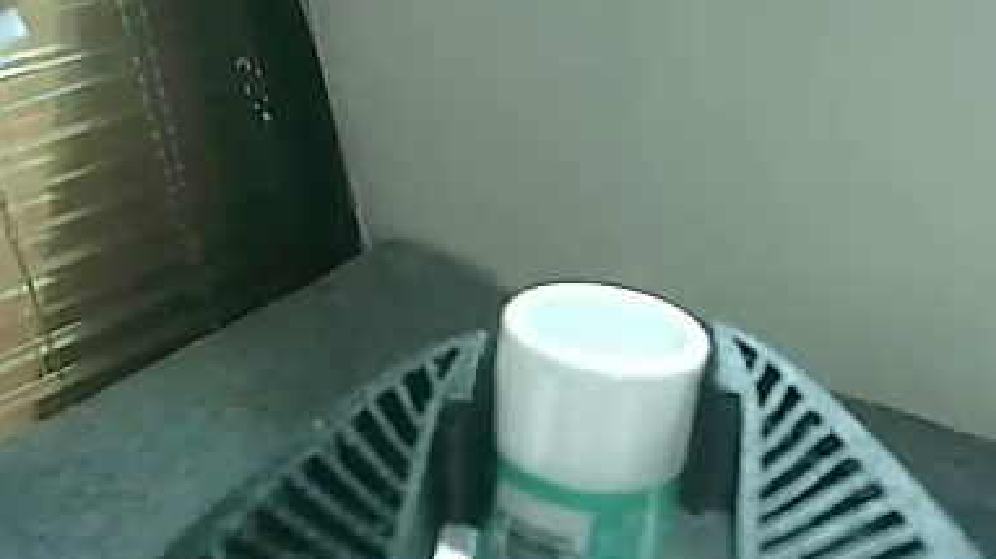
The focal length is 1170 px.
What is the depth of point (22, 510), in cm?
53.9
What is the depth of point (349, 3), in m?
0.70
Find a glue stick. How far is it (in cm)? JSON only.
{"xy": [599, 362], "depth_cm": 11.4}
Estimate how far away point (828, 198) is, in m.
0.50
